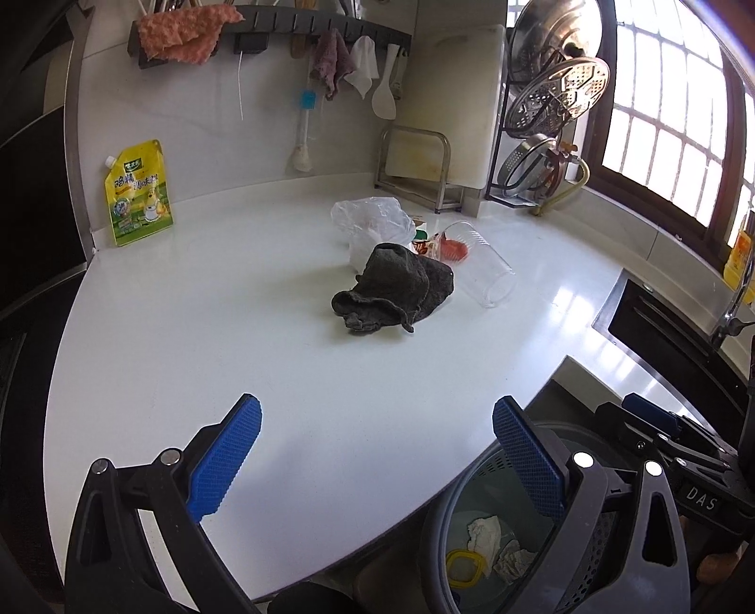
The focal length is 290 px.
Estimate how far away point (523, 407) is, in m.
0.20
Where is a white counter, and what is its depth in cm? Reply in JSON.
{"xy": [236, 330], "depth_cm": 23.8}
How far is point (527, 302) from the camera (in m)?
0.33
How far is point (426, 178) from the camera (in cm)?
55.8
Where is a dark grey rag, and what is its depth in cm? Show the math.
Position in the image: (394, 291)
Opposite edges: (364, 269), (424, 319)
Span in the image = √((424 − 364)² + (319 − 269)²) = 78 px
Physical span ≈ 7.5 cm
Distance from the camera = focal length × physical span ÷ span in the image = 290 × 7.5 ÷ 78 = 27.9 cm
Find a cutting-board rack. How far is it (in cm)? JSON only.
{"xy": [415, 165], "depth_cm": 56.8}
